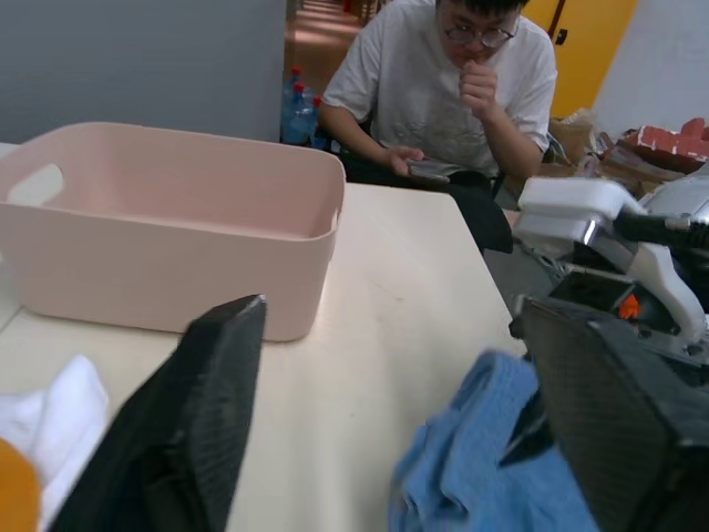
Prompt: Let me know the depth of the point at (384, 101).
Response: 41.3 in

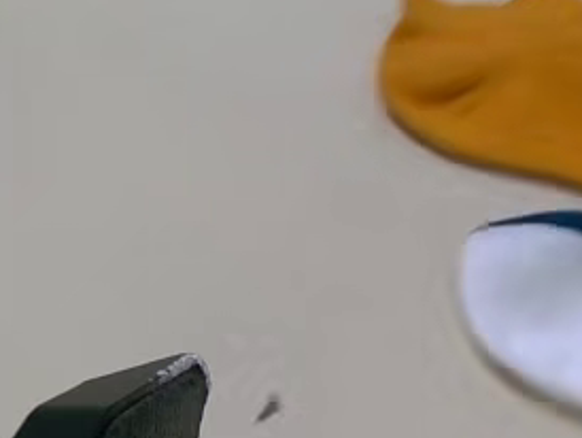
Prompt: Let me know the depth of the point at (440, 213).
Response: 8.8 in

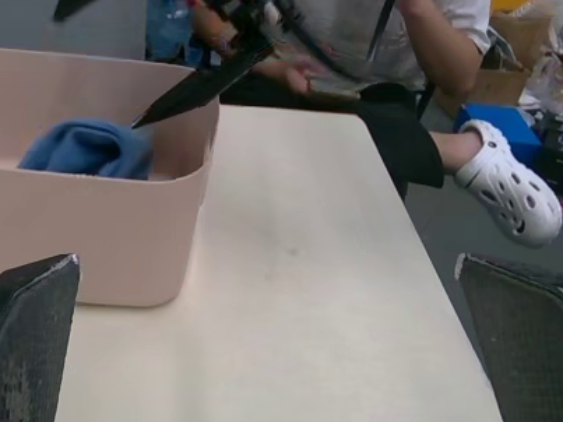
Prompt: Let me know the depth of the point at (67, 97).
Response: 15.6 in

